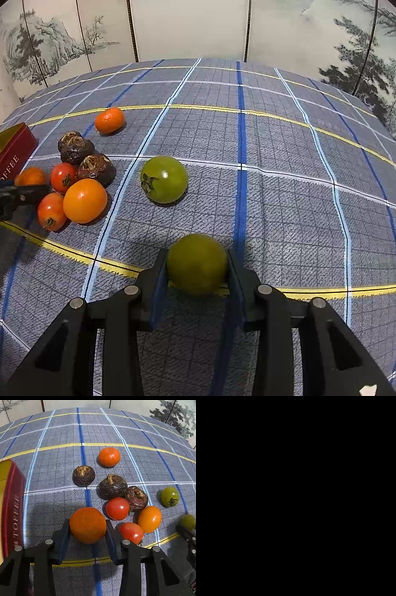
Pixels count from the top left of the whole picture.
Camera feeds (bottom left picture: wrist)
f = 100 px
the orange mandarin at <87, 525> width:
4 cm
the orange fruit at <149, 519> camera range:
11 cm
